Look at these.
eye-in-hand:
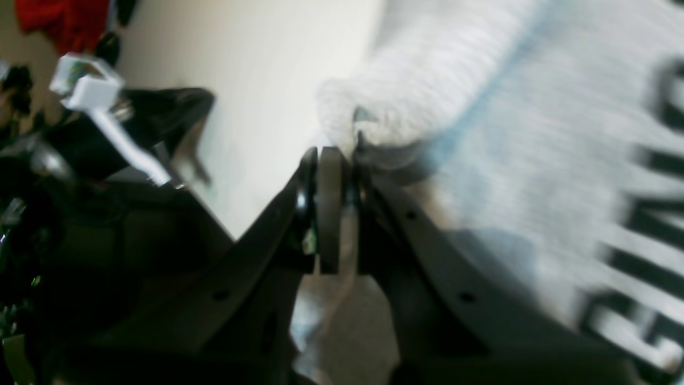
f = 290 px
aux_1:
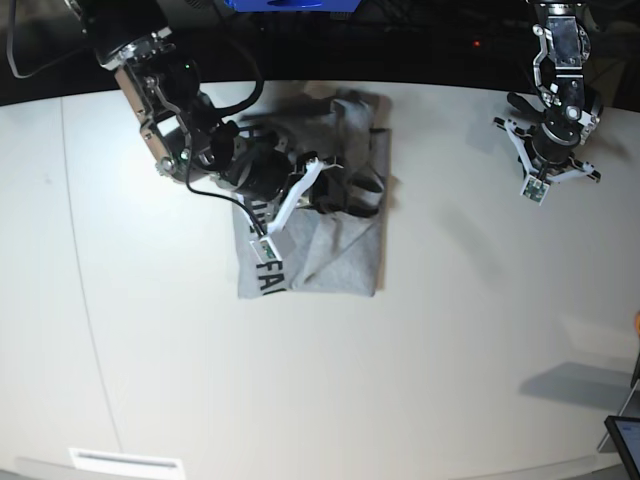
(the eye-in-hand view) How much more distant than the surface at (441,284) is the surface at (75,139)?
The surface at (75,139) is 20.5 centimeters farther back.
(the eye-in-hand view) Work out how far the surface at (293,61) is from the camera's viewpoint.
I'd estimate 26.0 centimeters.
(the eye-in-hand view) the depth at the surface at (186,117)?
Around 32.2 centimeters.
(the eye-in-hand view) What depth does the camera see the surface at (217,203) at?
33.9 centimeters.
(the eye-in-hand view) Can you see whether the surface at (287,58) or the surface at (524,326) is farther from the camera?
It's the surface at (287,58).
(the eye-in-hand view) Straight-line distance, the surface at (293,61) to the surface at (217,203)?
About 18.3 centimeters, straight-line.
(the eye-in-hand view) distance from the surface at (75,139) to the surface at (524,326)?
The distance is about 35.8 centimeters.
